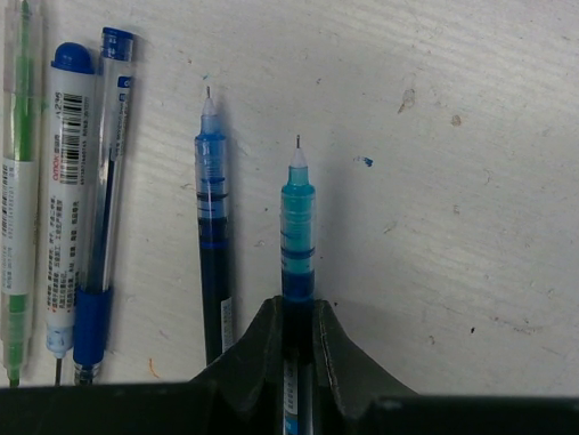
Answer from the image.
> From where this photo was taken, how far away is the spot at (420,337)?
~147 millimetres
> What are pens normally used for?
They are normally used for writing or drawing.
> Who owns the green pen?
I can't tell from the photo who owns it.
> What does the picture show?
A dark gripper is at a pen with a turquoise tip section on a pale, marked surface, with another pen beside it and three pens or markers grouped at the left.
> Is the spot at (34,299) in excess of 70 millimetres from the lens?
yep
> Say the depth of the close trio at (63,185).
~138 millimetres
